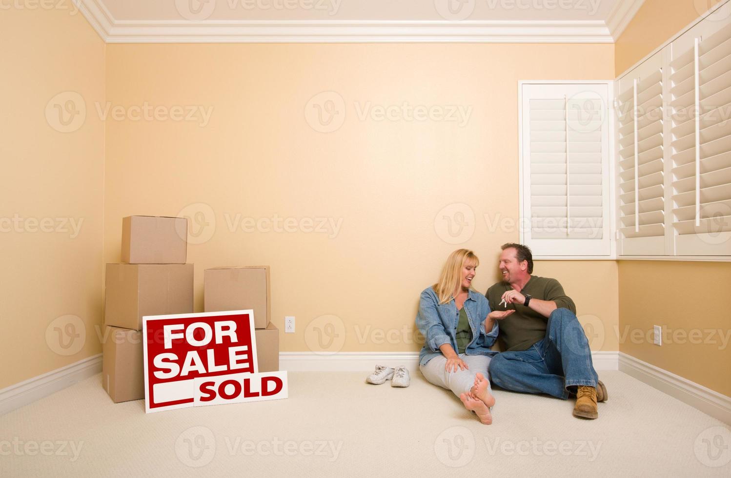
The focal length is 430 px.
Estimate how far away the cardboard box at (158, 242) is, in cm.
252.3
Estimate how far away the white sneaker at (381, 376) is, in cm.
279.5
